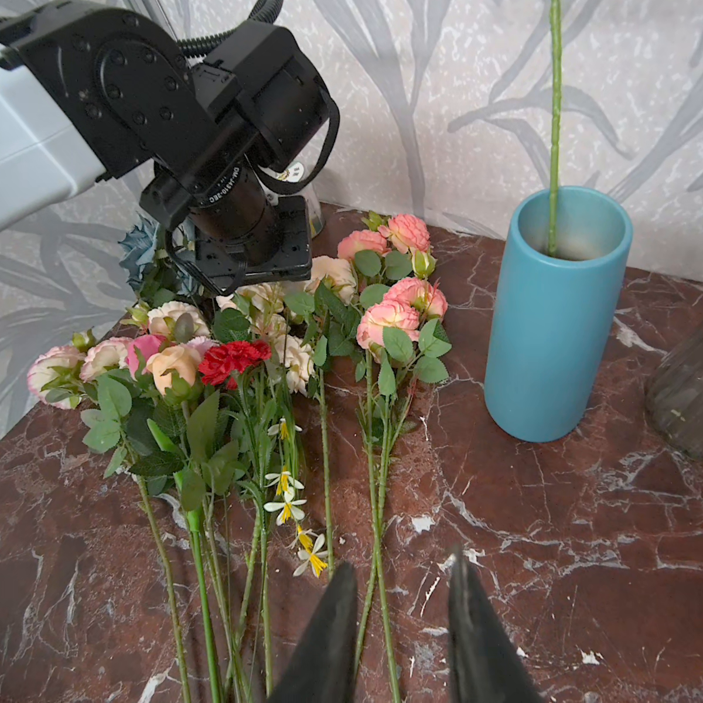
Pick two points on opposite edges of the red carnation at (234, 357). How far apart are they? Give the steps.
True size ≈ 6.1 cm
Opposite edges: (206, 383), (252, 342)
Apparent size = sqrt((252 - 206)^2 + (383 - 342)^2) = 62 px
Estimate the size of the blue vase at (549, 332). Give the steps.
True size ≈ 21.5 cm
Opposite edges: (527, 440), (579, 187)
Apparent size = sqrt((579 - 527)^2 + (440 - 187)^2) = 258 px
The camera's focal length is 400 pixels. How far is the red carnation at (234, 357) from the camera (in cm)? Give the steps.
Depth = focal length * true size / apparent size = 400 * 6.1 / 62 = 39.4 cm
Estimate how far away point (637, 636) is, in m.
0.303
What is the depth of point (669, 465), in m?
0.364
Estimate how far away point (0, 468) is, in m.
0.493
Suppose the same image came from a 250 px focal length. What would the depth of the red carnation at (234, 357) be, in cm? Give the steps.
Depth = focal length * true size / apparent size = 250 * 6.1 / 62 = 24.6 cm
